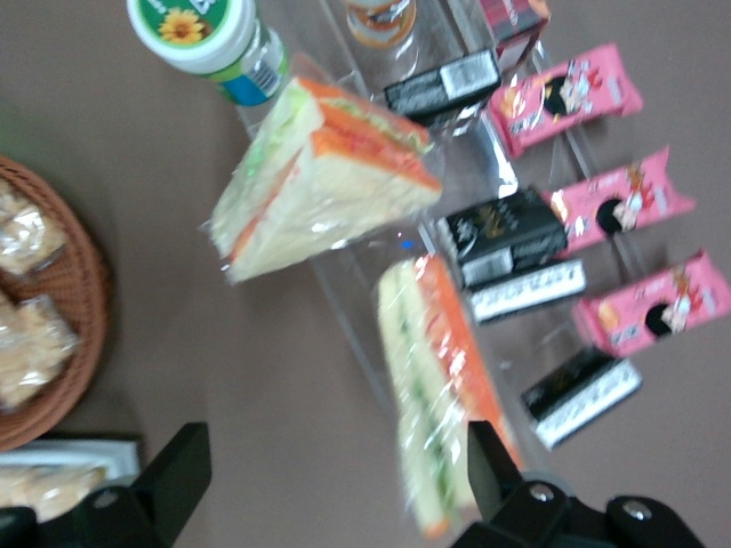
<question>Tell me the distance from the viewpoint to the sandwich at (440, 400). Answer in a sentence.</question>
<answer>The estimated depth of the sandwich at (440, 400) from the camera is 21.4 centimetres.</answer>
<question>For this image, determine the depth of the spot at (436, 23). Answer in a sentence.</question>
<answer>From the look of it, the spot at (436, 23) is 38.1 centimetres from the camera.</answer>
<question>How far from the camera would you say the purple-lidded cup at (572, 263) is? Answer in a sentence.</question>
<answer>I can't tell, because I don't see any purple-lidded cup.</answer>
<question>Depth estimate for the spot at (241, 322), please. Answer in a sentence.</question>
<answer>The camera sees the spot at (241, 322) at a depth of 44.9 centimetres.</answer>
